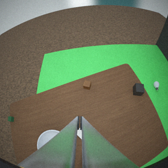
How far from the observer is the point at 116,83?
35.2 cm

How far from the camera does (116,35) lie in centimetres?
181.6

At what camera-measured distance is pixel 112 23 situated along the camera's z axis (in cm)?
211.8

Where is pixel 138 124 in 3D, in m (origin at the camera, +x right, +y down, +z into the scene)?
(0.190, 0.137, 0.270)

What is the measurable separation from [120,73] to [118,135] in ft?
0.781

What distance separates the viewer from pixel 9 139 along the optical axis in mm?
970

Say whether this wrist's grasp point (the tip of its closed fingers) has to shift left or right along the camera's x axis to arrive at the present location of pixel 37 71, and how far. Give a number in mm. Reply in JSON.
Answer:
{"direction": "left", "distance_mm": 809}

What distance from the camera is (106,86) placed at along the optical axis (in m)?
0.351

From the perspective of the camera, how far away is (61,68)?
419 mm

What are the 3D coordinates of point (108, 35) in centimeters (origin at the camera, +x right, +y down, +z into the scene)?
(54.0, -106.6, 184.4)

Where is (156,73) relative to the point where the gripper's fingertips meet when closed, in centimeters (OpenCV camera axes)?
(35.3, -9.7, 23.2)

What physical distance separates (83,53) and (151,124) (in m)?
0.431

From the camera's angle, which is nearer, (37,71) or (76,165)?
(76,165)

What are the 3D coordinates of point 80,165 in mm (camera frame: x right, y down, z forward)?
(-7, 261, 224)

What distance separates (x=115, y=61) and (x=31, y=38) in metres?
2.693

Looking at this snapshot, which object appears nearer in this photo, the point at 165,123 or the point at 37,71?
the point at 165,123

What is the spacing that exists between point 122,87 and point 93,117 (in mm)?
158

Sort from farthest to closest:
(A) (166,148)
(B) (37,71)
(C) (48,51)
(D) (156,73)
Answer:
(C) (48,51) → (B) (37,71) → (D) (156,73) → (A) (166,148)

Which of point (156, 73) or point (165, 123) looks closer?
point (165, 123)

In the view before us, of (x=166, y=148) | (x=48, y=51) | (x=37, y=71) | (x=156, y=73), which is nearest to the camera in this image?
(x=166, y=148)

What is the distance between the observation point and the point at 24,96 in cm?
131.4

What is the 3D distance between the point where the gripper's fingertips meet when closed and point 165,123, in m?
0.365

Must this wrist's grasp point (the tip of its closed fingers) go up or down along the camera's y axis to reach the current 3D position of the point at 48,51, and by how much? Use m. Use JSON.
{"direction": "up", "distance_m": 0.719}

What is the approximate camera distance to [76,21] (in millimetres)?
2342

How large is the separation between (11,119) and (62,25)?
269.8cm

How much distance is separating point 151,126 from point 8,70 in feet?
8.116

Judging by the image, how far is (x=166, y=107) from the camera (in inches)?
10.97
